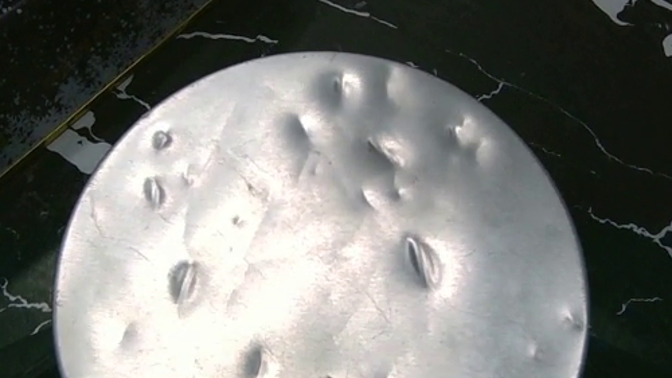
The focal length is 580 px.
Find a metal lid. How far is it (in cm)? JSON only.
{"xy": [321, 277], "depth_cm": 8.7}
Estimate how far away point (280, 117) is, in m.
0.098
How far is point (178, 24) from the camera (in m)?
0.183
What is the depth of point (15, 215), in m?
0.161
